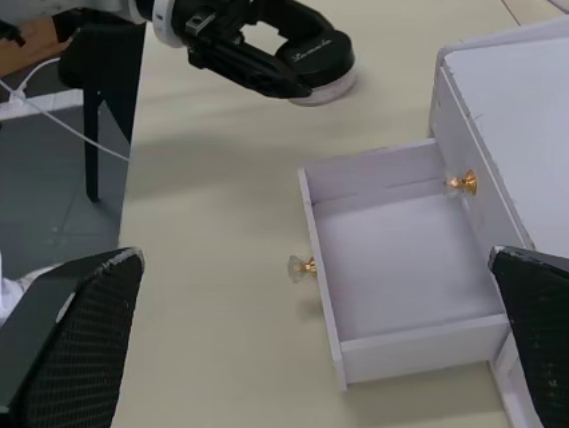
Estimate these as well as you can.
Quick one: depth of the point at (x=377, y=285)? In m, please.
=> Roughly 0.356 metres.
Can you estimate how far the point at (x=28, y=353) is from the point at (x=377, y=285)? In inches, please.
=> Roughly 12.3 inches.
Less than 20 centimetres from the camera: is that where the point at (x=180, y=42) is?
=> No.
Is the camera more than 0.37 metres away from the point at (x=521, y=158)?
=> No.
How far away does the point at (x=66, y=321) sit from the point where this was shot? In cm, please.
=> Roughly 6.6 centimetres.
